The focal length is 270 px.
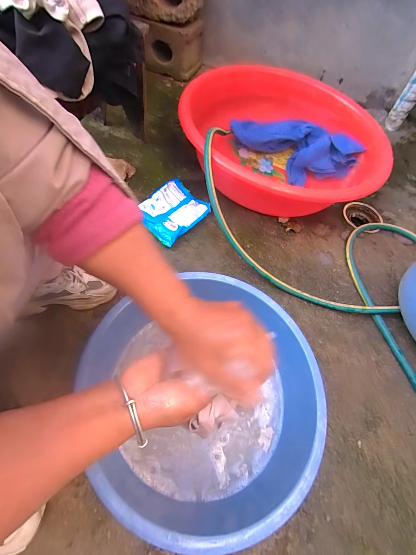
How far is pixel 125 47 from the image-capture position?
46.7 centimetres

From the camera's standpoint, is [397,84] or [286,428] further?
[397,84]

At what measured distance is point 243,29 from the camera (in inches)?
34.97

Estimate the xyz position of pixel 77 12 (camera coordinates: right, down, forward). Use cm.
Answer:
(-20.6, -42.0, 39.3)

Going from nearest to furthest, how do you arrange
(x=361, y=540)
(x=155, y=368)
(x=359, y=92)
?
(x=155, y=368) < (x=361, y=540) < (x=359, y=92)

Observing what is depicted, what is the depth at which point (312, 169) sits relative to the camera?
2.416ft

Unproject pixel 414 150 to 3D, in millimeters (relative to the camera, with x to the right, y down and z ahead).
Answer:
(666, -416, 888)

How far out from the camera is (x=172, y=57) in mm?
887

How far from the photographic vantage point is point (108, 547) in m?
0.423

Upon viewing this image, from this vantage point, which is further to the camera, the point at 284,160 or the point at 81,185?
the point at 284,160

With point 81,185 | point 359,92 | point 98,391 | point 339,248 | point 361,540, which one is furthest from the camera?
point 359,92

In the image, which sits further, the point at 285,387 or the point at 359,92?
the point at 359,92

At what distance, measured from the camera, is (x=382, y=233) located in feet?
2.561

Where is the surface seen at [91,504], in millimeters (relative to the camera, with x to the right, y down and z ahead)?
(-185, 355, 444)

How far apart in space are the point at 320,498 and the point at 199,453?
8.65 inches

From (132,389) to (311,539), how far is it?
0.446 meters

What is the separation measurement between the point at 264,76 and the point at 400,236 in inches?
23.83

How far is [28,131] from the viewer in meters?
0.165

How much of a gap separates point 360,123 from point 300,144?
0.512ft

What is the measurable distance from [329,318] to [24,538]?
0.648 meters

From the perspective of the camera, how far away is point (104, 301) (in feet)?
1.922

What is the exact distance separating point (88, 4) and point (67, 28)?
0.049 meters

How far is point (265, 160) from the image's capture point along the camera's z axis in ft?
2.533
